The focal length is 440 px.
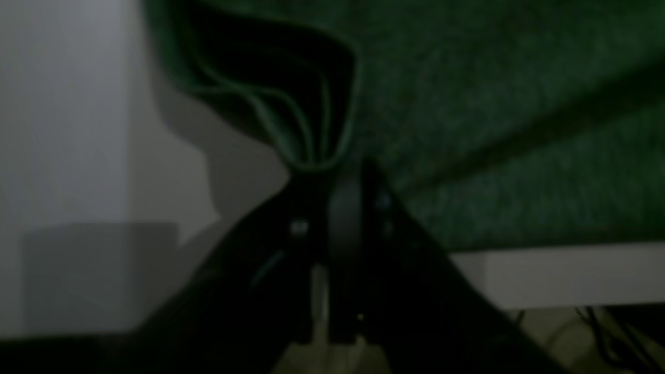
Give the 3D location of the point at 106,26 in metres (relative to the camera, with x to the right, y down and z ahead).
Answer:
(-0.059, -0.041, 0.115)

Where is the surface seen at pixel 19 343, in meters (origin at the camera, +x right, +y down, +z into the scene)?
(-0.092, 0.046, 0.126)

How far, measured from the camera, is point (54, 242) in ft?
0.402

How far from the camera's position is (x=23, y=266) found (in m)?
0.123

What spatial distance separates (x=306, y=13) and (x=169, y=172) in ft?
0.185

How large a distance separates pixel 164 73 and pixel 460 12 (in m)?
0.081

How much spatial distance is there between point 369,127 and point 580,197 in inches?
2.66

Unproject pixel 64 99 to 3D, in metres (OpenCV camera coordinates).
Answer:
(-0.071, -0.023, 0.117)

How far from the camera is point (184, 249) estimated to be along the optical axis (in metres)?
0.124

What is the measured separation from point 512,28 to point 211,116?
0.086 meters

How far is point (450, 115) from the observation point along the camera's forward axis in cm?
12.3

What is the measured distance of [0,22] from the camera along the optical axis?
113 mm

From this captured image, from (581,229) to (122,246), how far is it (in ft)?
0.443

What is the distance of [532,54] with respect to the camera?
125mm

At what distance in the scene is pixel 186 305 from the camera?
6.9 centimetres

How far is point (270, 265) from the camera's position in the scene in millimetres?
82

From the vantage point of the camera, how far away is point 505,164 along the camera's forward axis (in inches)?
4.97
